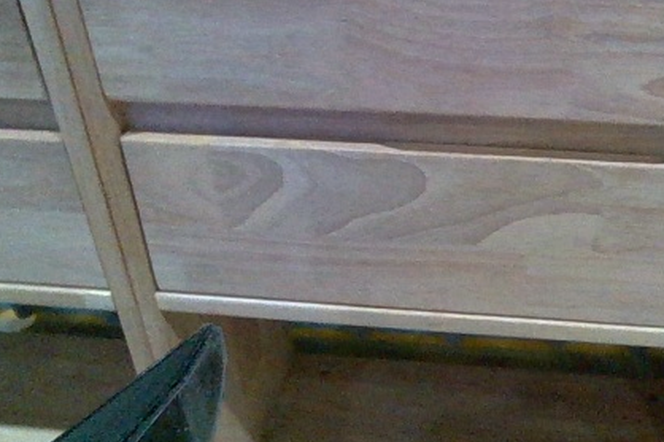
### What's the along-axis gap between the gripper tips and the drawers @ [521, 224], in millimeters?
approximately 283 mm

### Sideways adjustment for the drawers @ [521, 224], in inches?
right: 2.2 in

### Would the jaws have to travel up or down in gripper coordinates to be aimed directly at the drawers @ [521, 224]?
down

